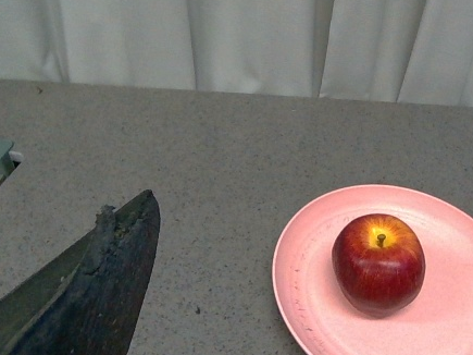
Does the right half of the photo contain more or less of the apple than the left half?
(A) more (B) less
Answer:
(A)
Splitting the image down the middle, would the right piece hold more or less of the apple than the left piece?
(A) more (B) less
Answer:
(A)
